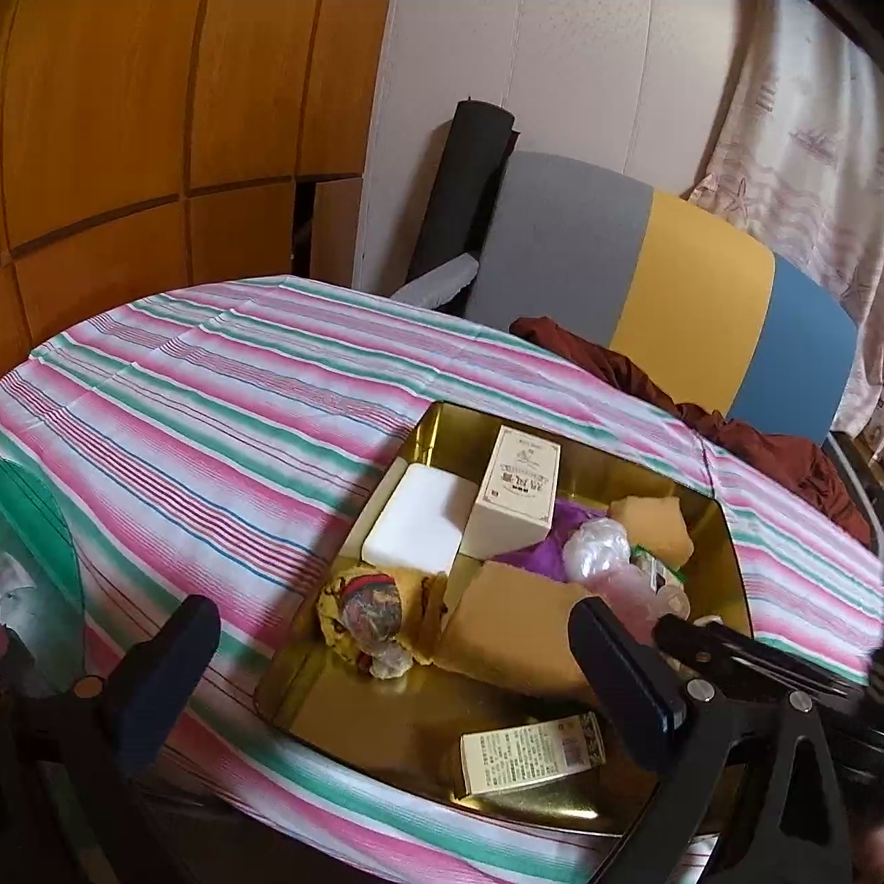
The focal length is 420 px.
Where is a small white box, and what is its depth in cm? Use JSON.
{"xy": [515, 502], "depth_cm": 25.8}
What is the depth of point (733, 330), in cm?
72.5
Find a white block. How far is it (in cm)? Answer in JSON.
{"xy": [423, 517], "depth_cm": 28.4}
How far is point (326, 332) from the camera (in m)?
0.516
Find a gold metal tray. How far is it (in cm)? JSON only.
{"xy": [397, 732], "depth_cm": 19.4}
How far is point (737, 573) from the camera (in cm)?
22.5
